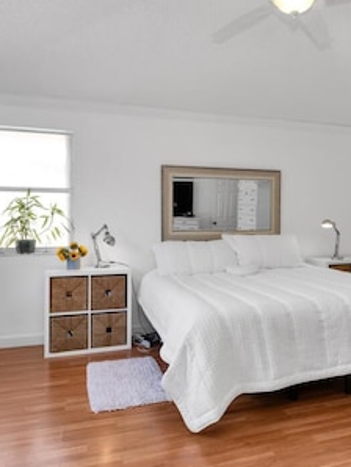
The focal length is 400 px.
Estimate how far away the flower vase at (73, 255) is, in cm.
374.0
